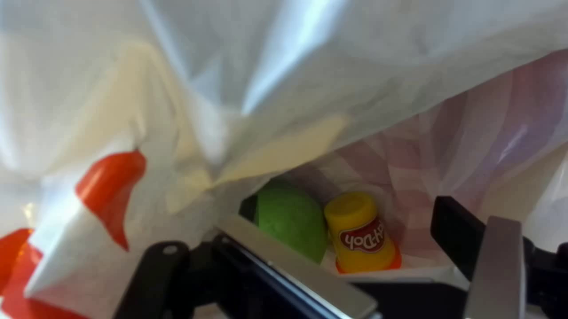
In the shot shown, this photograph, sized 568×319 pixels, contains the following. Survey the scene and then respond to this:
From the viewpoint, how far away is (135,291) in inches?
3.38

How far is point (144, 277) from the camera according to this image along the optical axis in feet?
0.296

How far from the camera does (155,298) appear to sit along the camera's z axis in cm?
8.3
